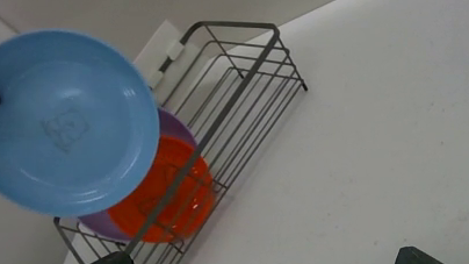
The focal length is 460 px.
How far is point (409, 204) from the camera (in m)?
0.476
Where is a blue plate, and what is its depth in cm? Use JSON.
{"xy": [66, 145], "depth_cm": 51.4}
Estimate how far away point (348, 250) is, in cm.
49.2
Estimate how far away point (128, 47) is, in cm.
94.0
